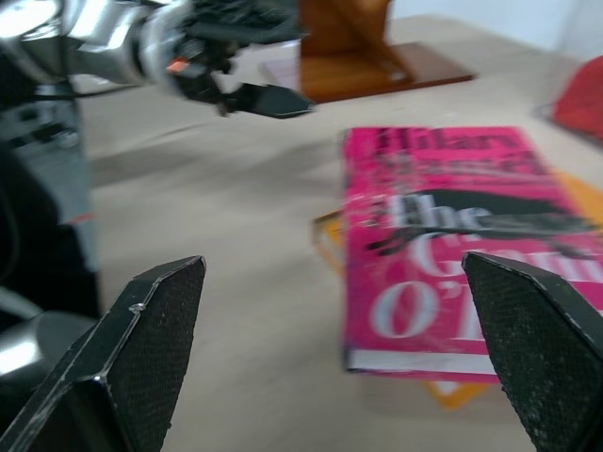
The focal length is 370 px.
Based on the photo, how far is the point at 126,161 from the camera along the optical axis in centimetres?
40.2

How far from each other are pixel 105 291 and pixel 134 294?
23.6cm

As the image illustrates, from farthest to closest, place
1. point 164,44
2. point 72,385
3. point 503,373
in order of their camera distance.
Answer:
point 164,44 > point 503,373 > point 72,385

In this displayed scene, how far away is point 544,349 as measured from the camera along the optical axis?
0.225 ft

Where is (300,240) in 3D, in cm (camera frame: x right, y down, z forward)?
(0.2, 1.1, 30.6)

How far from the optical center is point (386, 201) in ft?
0.864

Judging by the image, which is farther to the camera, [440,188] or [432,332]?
[440,188]

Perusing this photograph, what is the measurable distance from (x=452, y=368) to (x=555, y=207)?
0.144 metres

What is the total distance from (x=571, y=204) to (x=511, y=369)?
0.749ft

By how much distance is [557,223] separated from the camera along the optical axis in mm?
237

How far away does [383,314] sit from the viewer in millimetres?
193

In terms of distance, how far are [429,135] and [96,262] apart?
0.997 feet

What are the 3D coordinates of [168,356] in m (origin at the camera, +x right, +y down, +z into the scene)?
(-0.027, 0.027, 0.076)

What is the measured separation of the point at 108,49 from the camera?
0.278m

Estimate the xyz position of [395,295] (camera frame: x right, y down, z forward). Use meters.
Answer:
(0.053, 0.037, 0.202)

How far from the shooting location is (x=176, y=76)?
0.895 feet

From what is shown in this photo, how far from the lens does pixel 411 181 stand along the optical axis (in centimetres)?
28.1

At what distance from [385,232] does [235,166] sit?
7.81 inches

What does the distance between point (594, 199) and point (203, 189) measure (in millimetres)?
340

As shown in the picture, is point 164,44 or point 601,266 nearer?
point 601,266

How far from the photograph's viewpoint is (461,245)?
0.227 m

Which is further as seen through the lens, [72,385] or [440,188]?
[440,188]

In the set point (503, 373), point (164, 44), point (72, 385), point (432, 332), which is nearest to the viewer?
point (72, 385)
